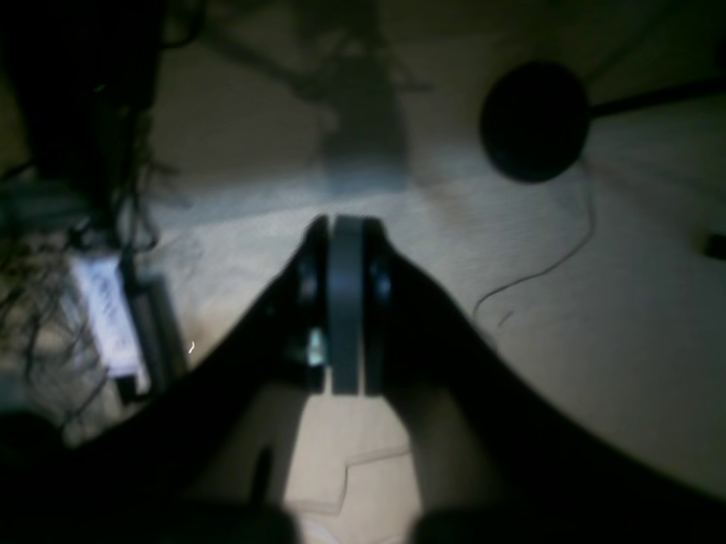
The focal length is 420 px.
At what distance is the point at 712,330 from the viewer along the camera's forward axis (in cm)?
40.1

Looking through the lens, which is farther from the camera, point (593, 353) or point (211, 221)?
point (593, 353)

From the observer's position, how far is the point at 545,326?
358 millimetres

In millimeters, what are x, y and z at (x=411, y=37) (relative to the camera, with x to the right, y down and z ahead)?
(32, -159, 281)

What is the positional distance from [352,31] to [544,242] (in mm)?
215

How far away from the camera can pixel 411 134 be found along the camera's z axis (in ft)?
0.97

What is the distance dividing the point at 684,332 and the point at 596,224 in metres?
0.15

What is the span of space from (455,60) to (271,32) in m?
0.13

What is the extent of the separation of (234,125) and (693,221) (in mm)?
387

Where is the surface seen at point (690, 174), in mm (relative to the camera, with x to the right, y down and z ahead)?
(275, -82, 355)

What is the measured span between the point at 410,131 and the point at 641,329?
0.28 metres

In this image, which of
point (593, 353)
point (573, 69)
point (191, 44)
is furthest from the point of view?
point (593, 353)

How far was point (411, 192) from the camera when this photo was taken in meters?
0.31

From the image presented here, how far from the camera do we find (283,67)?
0.27 m

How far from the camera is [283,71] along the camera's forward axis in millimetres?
269

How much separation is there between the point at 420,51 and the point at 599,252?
8.66 inches

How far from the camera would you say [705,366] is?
0.41 metres

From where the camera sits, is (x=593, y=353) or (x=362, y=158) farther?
(x=593, y=353)

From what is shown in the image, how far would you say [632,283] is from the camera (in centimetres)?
36.8

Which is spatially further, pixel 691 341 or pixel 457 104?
pixel 691 341

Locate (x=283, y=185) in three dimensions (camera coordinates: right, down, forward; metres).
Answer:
(-0.056, -0.060, 0.286)

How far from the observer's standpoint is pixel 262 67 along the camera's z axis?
266 mm

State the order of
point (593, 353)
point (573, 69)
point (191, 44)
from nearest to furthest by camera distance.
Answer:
point (191, 44), point (573, 69), point (593, 353)
